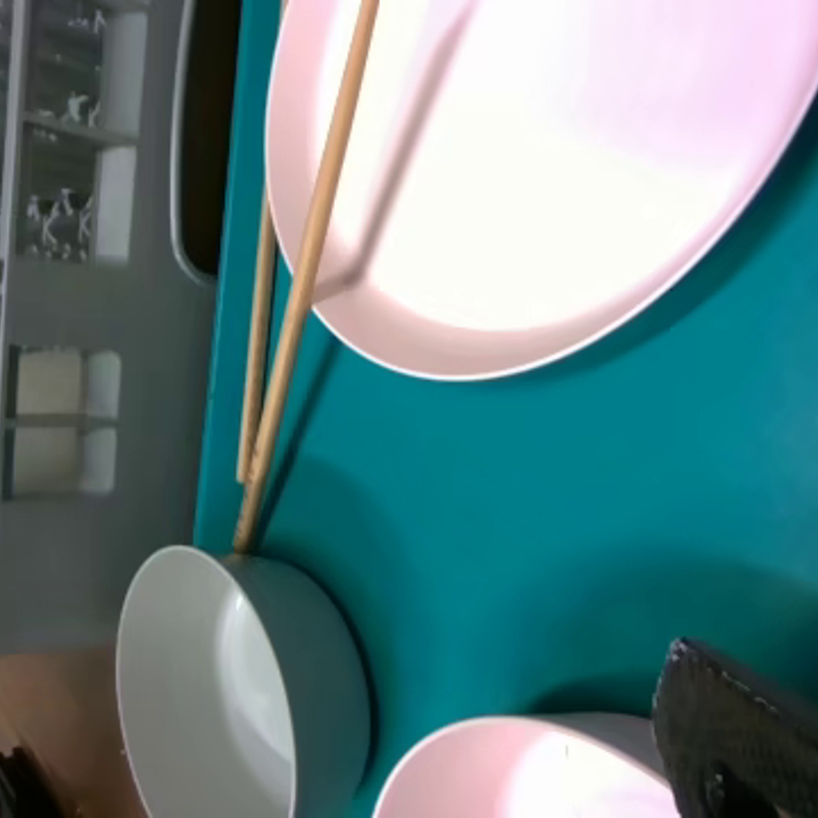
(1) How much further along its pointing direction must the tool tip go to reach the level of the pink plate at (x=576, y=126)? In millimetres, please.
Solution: About 144 mm along the axis.
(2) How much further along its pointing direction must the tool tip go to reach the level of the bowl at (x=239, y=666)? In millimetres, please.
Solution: About 173 mm along the axis.
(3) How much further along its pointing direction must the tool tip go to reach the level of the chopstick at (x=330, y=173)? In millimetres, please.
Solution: About 170 mm along the axis.
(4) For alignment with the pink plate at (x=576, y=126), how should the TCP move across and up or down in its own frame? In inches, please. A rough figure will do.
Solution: Move the gripper 3 in to the right and 2 in up.
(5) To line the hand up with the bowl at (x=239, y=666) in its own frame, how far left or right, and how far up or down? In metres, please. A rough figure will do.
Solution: To center the bowl at (x=239, y=666) on the tool axis, the gripper moves 0.03 m to the left and 0.17 m down.
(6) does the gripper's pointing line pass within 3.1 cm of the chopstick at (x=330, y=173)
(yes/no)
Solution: no
